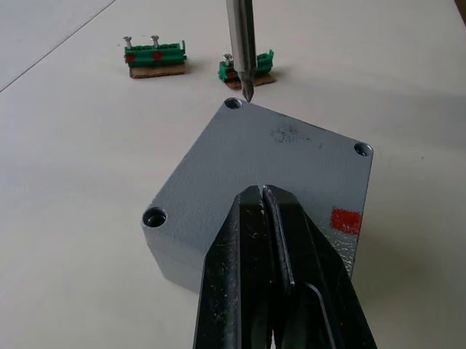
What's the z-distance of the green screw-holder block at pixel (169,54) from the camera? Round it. About 9in.
